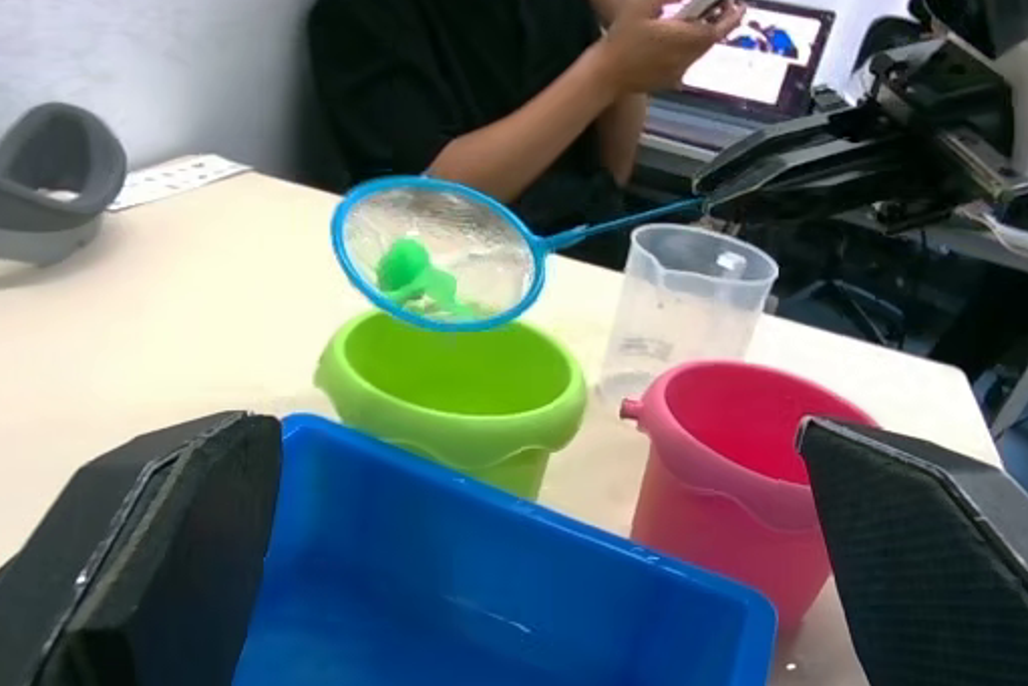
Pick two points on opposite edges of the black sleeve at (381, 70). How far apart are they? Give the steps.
Physical span ≈ 13.8 cm
Opposite edges: (319, 93), (431, 53)
Span in the image = √((431 − 319)² + (93 − 53)²) = 119 px
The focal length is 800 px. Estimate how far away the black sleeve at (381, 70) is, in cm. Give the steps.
Distance = focal length × physical span / span in the image = 800 × 13.8 / 119 = 92.8 cm
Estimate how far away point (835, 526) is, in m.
0.09
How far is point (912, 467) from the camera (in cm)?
7.5
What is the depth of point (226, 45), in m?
0.85
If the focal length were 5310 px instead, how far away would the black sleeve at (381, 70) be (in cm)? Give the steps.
Distance = focal length × physical span / span in the image = 5310 × 13.8 / 119 = 615.8 cm
